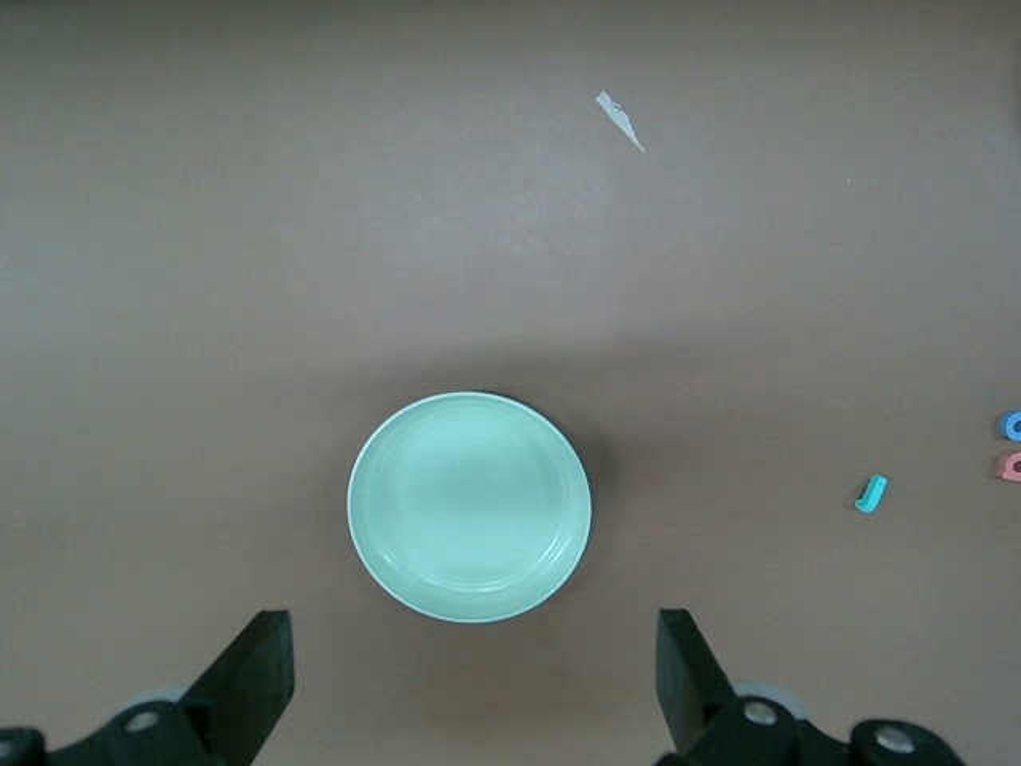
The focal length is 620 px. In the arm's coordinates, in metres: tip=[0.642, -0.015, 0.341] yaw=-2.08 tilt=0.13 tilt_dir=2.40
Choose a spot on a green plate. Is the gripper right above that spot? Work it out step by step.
Green plate: pixel (469, 501)
Spot straight below the gripper: (514, 376)
Gap right in the image ≈ -0.040 m
Gap up in the image ≈ -0.106 m
Image right, in the arm's axes = (cos(yaw), sin(yaw)) = (cos(-2.08), sin(-2.08)) = (-0.487, -0.873)
Image up, in the arm's axes = (-sin(yaw), cos(yaw)) = (0.873, -0.487)
Move = gap right · image right + gap up · image up = -0.040 · (-0.487, -0.873) + (-0.106) · (0.873, -0.487) = (-0.073, 0.087) m
New position = tip + move = (0.642, -0.015) + (-0.073, 0.087) = (0.569, 0.072) m
Length of the move = √((-0.073)² + 0.087²) = 0.114 m
Lined up (within 0.02 m)? 0.114 ≥ 0.02, so no
